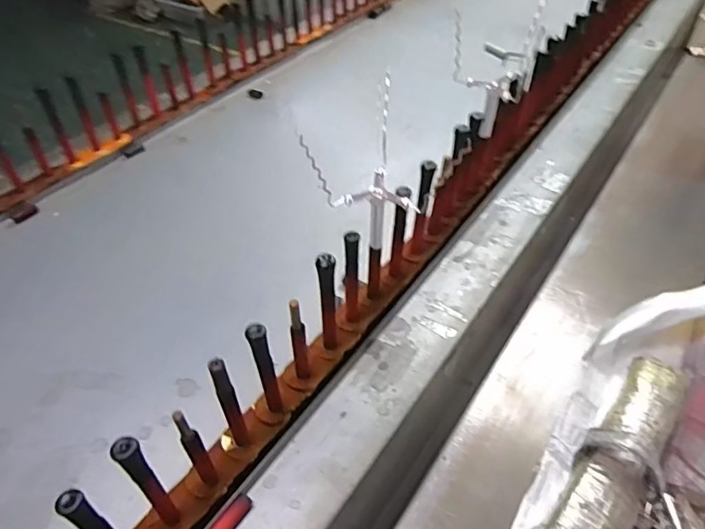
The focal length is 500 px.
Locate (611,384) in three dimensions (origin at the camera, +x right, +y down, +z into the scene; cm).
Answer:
(41.8, 19.8, 81.3)

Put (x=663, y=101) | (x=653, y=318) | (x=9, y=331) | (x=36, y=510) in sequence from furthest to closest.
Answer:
(x=663, y=101) → (x=9, y=331) → (x=653, y=318) → (x=36, y=510)

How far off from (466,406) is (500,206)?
33.6cm

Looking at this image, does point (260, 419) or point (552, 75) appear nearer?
point (260, 419)

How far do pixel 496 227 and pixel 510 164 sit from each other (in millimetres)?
186

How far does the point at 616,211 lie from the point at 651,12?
0.726 meters

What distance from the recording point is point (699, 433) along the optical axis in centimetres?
103.1

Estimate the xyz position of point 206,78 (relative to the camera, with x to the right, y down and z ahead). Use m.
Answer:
(-0.323, -0.401, 1.141)

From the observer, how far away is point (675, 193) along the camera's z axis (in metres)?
1.218

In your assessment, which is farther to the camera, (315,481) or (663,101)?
(663,101)

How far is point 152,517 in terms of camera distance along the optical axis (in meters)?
0.461

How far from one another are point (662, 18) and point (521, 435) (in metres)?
1.316

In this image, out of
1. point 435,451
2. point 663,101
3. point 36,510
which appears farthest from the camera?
point 663,101

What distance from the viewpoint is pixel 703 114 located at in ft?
4.910

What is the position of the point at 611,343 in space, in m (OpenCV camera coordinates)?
(0.418, 0.132, 0.819)

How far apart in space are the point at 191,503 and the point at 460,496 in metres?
0.381

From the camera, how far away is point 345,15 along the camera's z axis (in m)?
1.479

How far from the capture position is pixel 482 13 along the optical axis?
5.078 ft

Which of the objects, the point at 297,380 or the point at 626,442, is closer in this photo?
the point at 297,380

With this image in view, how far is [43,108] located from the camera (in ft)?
2.780

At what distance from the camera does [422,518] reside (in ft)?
2.139

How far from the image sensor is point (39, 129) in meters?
0.849

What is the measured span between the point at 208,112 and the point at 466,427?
0.835 meters
